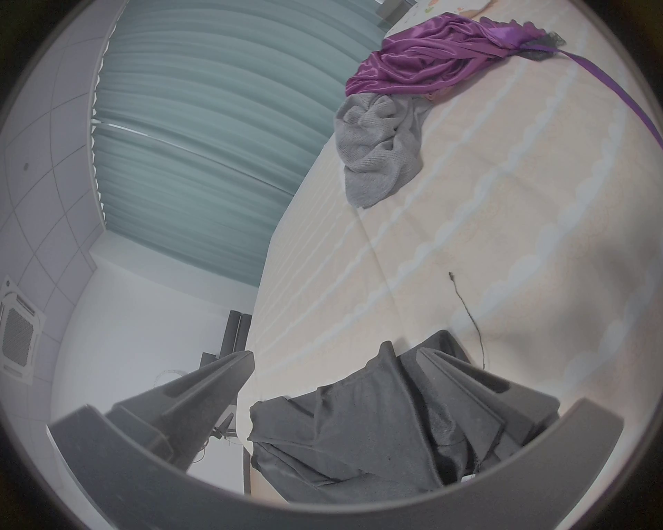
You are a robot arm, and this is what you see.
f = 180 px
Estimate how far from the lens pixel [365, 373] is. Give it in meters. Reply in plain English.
The depth of pixel [365, 373] is 0.175 m.
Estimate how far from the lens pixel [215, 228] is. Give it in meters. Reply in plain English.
The depth of pixel [215, 228] is 1.736 m.
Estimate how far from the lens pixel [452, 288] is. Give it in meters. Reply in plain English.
The depth of pixel [452, 288] is 0.134 m.
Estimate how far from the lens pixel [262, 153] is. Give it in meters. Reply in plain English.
The depth of pixel [262, 153] is 1.235 m.
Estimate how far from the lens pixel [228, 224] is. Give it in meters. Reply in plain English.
The depth of pixel [228, 224] is 1.718 m.
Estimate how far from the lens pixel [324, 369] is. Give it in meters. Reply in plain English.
The depth of pixel [324, 369] is 0.244 m.
